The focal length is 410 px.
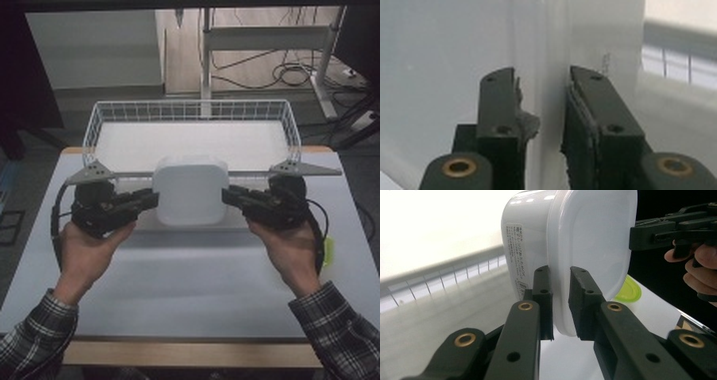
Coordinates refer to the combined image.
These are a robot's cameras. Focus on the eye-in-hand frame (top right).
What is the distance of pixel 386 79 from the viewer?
6.75 inches

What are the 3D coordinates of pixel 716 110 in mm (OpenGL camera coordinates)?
(144, -13, -372)

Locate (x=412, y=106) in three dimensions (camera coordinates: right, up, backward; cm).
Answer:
(-5.9, -0.5, -17.2)

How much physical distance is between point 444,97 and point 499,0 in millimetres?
61

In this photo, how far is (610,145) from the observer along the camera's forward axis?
7.8 centimetres

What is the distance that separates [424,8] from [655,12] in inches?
3.77

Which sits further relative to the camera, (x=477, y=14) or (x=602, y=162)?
(x=477, y=14)

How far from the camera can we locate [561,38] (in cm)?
10.9

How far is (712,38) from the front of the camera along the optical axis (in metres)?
0.160

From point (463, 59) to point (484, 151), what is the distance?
0.245 feet

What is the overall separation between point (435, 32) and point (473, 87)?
0.026m

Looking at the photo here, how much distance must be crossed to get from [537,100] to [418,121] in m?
0.081

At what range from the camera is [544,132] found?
0.114 meters

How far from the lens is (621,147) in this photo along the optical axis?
0.078m

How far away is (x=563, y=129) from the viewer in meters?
0.117

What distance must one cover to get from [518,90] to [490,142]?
40 mm

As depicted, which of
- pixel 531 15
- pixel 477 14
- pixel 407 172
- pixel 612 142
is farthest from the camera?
pixel 407 172

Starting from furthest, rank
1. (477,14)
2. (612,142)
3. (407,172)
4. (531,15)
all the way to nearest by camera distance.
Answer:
1. (407,172)
2. (477,14)
3. (531,15)
4. (612,142)

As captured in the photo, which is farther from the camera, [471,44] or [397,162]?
[397,162]

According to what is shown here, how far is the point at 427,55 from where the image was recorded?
0.158 m

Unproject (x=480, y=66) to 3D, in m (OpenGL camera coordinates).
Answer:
(-0.024, 0.010, -0.139)

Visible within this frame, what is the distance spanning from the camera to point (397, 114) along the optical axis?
176mm

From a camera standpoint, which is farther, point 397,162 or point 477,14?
point 397,162
